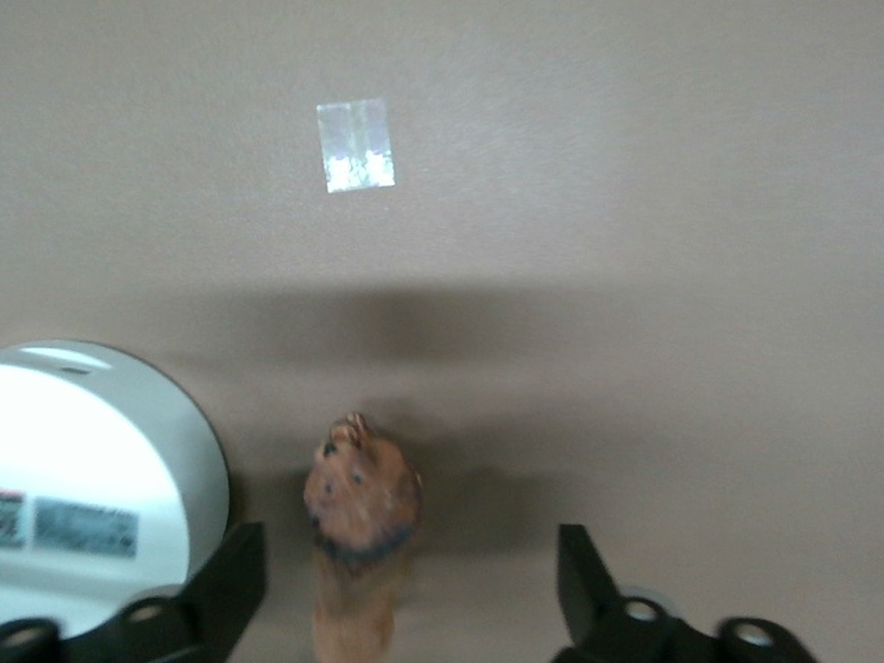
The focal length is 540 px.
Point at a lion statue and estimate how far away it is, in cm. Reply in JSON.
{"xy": [361, 504], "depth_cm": 13.5}
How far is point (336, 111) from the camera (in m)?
0.185
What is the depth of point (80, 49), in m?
0.178
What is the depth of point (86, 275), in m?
0.191
